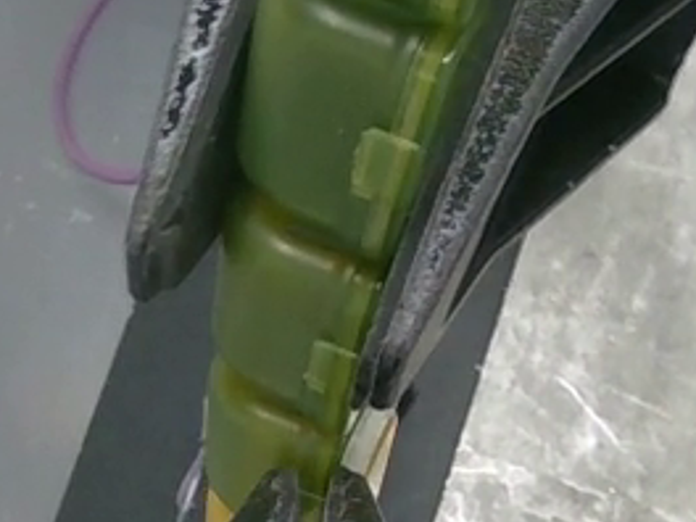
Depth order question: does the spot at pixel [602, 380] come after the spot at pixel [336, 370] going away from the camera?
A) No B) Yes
B
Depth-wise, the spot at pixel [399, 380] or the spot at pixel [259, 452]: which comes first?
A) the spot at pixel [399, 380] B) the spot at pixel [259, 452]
A
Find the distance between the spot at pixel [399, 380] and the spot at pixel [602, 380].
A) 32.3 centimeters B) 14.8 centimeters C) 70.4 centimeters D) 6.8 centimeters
A
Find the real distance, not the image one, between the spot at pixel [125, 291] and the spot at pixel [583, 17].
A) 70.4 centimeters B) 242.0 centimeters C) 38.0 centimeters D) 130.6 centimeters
C
